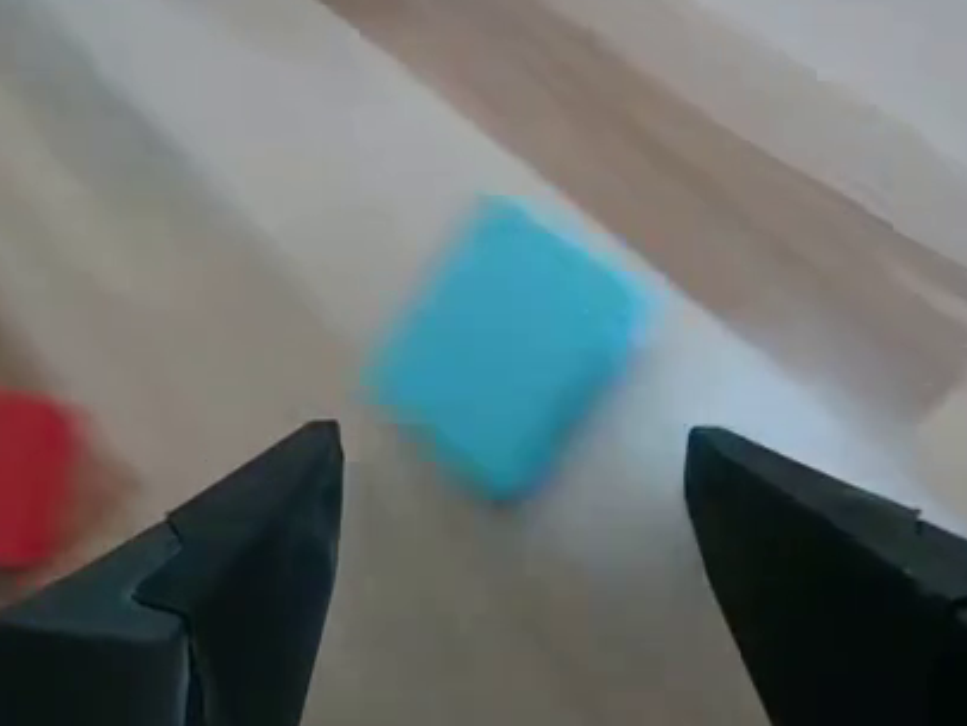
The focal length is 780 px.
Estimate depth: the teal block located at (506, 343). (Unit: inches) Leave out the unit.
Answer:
4.7
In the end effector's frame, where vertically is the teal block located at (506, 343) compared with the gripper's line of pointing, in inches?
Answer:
0.4 up
